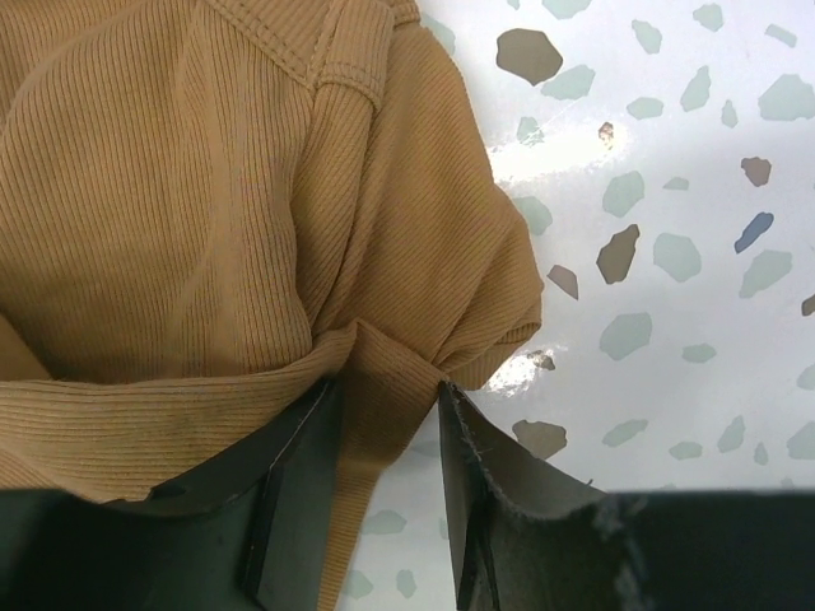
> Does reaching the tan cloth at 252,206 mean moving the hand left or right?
left
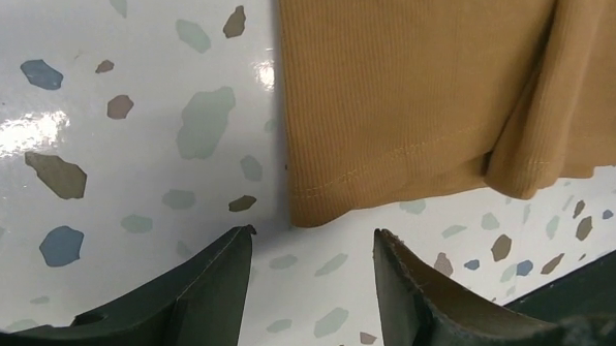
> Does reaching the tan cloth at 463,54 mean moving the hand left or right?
right
